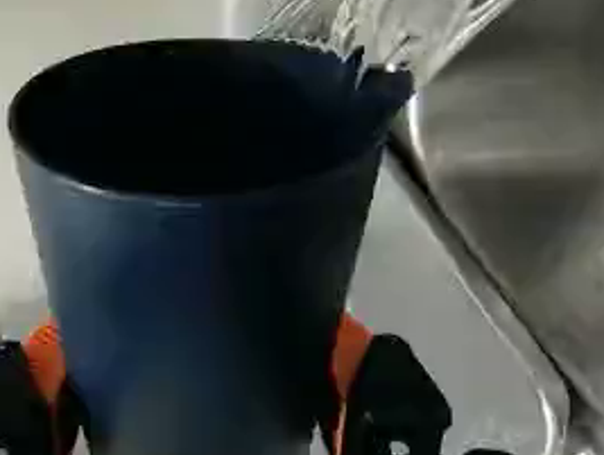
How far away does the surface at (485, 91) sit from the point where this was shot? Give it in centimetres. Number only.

38.8

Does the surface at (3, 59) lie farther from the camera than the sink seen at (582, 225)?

Yes

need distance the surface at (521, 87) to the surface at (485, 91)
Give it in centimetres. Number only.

2.3

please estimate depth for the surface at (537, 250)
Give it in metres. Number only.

0.337

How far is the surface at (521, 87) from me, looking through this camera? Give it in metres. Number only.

0.390

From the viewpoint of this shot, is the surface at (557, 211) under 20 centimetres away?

No

